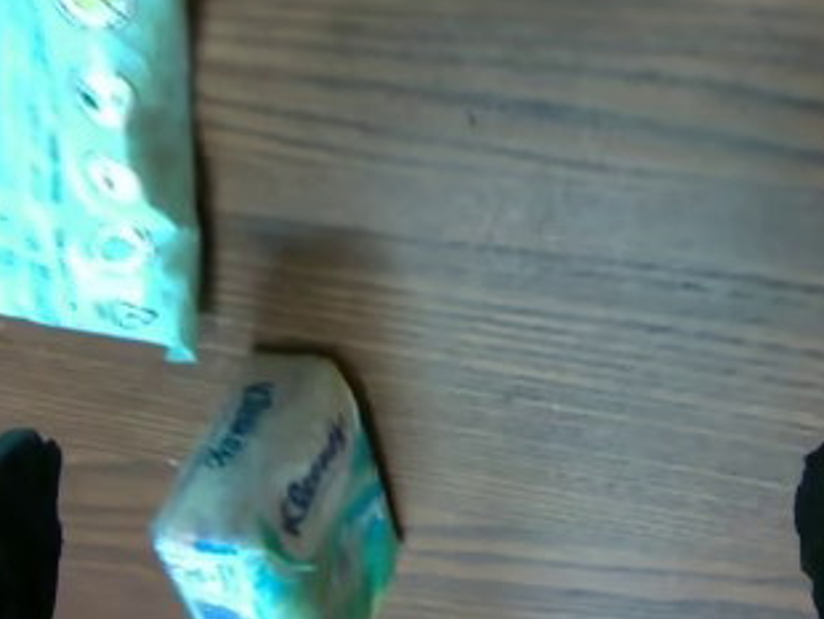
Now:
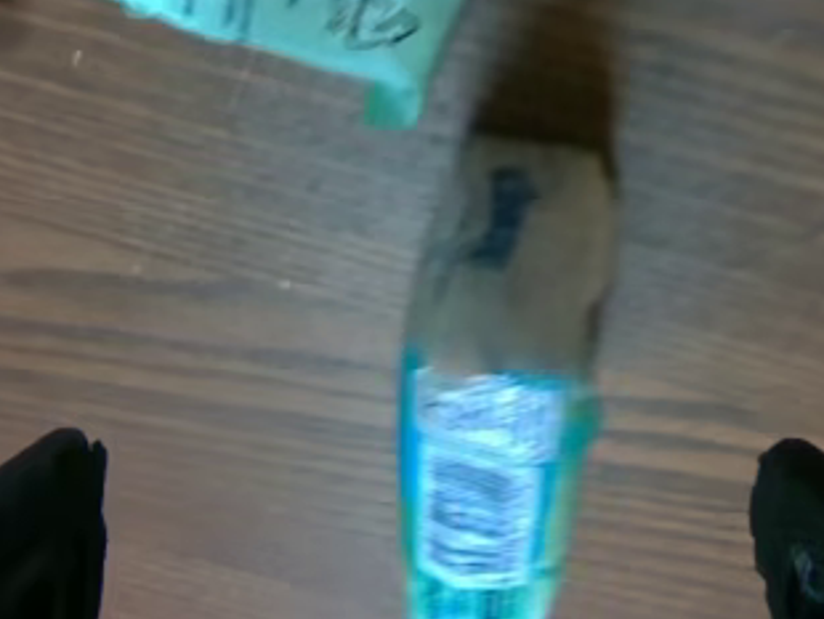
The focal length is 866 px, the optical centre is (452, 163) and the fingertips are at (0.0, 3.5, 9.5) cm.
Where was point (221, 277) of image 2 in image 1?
[127, 458]
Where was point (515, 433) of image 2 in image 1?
[224, 583]
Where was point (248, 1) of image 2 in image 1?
[49, 310]
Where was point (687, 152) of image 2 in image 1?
[397, 351]
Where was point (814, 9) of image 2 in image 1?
[433, 256]
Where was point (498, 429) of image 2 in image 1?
[214, 581]
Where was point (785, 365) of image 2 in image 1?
[536, 493]
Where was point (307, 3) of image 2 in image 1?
[82, 308]
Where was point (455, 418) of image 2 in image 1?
[186, 575]
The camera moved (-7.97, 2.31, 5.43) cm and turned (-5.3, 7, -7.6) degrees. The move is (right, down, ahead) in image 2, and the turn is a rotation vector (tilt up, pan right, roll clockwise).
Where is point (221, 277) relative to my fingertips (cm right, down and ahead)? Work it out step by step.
Match in image 1: (127, 458)
Lens distortion: small
Corrected for the turn = (127, 458) rotated by (5.3, -7, 7.6) degrees = (-23, 332)
Parallax in x = -23 − 221 = -244 px
Pixels from centre = -23 − 452 = -475 px
Depth = (focal length × move right − pixels from centre × move ahead) / parallax = (866 × (-7.97) − (-475) × 5.43) / (-244) = (-6902.02 − (-2579.25)) / (-244) = -4322.77 / (-244) = 17.7 cm
Right of the camera = (x − centre x) × depth / focal length = (221 − 452) × 17.7 / 866 = -4.7 cm
Down from the camera = (y − centre y) × depth / focal length = (277 − 163) × 17.7 / 866 = 2.3 cm
Offset = (right, down, depth) − fingertips = (-4.7, 2.3, 17.7) − (0.0, 3.5, 9.5) = (-4.7, -1.2, 8.2) cm
Would the fingertips close on that exact spot? no
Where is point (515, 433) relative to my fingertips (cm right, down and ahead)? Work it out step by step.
Match in image 1: (224, 583)
Lens distortion: small
Corrected for the turn = (224, 583) rotated by (5.3, -7, 7.6) degrees = (68, 464)
Parallax in x = 68 − 515 = -447 px
Pixels from centre = 68 − 452 = -384 px
Depth = (focal length × move right − pixels from centre × move ahead) / parallax = (866 × (-7.97) − (-384) × 5.43) / (-447) = (-6902.02 − (-2085.12)) / (-447) = -4816.9 / (-447) = 10.8 cm
Right of the camera = (x − centre x) × depth / focal length = (515 − 452) × 10.8 / 866 = 0.8 cm
Down from the camera = (y − centre y) × depth / focal length = (433 − 163) × 10.8 / 866 = 3.4 cm
Offset = (right, down, depth) − fingertips = (0.8, 3.4, 10.8) − (0.0, 3.5, 9.5) = (0.8, -0.1, 1.3) cm
Would the fingertips close on that exact spot? maybe
